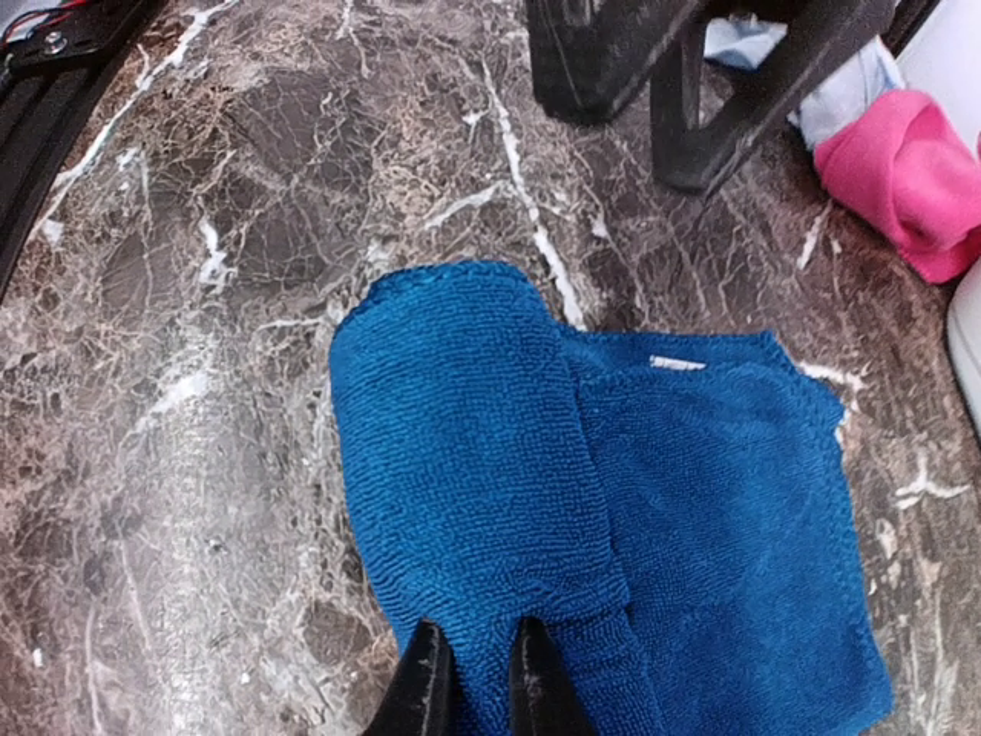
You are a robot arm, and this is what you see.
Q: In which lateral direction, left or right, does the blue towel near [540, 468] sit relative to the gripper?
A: I'd say right.
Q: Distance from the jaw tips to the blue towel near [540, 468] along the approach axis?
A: 0.5 in in the pointing direction.
